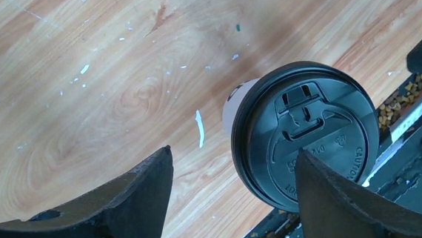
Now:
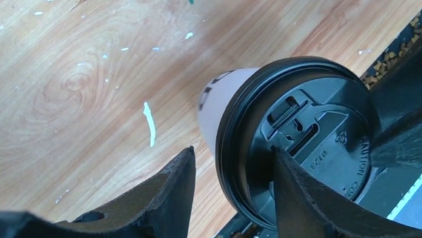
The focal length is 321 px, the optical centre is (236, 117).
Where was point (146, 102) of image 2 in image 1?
[198, 110]
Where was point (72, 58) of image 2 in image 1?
[143, 74]
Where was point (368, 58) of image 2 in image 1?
[397, 78]
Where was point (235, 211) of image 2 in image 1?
[268, 210]
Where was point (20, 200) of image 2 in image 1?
[97, 183]
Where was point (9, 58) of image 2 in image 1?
[98, 73]
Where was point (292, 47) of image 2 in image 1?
hidden
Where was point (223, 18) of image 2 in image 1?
[264, 42]
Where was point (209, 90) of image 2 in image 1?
hidden
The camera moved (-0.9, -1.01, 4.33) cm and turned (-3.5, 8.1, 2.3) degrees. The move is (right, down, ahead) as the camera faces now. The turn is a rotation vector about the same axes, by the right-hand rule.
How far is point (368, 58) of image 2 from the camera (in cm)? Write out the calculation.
Match in image 1: (397, 78)
Lens distortion: small
Corrected for the turn = (397, 78) rotated by (3.5, -8.1, -2.3) degrees = (343, 55)
Disparity in x = 343 - 368 = -25 px
Pixels from centre = 343 - 236 = 107 px
Depth = (focal length · move right - pixels from centre · move ahead) / disparity = (321 · (-0.9) - 107 · 4.33) / (-25) = (-288.9 - 463.31) / (-25) = -752.21 / (-25) = 30.1 cm
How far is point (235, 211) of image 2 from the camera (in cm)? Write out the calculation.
Match in image 1: (268, 210)
Lens distortion: small
Corrected for the turn = (268, 210) rotated by (3.5, -8.1, -2.3) degrees = (226, 188)
Disparity in y = 188 - 211 = -23 px
Pixels from centre = 188 - 117 = 71 px
Depth = (focal length · move down - pixels from centre · move ahead) / disparity = (321 · (-1.01) - 71 · 4.33) / (-23) = (-324.21 - 307.43) / (-23) = -631.64 / (-23) = 27.5 cm
